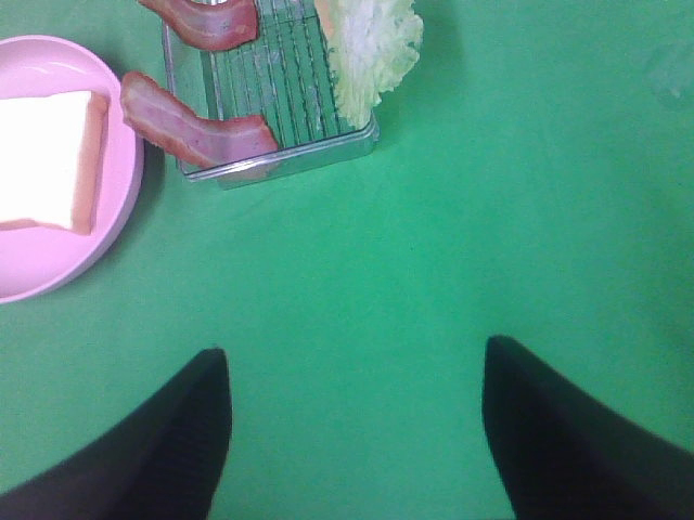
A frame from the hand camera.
### Would a 50 centimetres advance of the TCP along its approach vector fall short of the plate located at (41,259)? True or false?
False.

### Does the bacon strip located at (206,143) sit on the left-hand side of the gripper in this picture? True or false?
True.

### how far to strafe and how far to raise or lower to aim at the bread slice located at (51,134)
Left: 21.1 centimetres and up: 0.1 centimetres.

### sideways move needed to align with the plate located at (41,259)?
Left: 21.9 centimetres.

### how far forward must the claw go to be level with the bacon strip located at (206,143)
28.8 centimetres.

### How far is the bread slice located at (51,134) beyond where the jaws currently end, along the gripper axis?
30.8 centimetres.

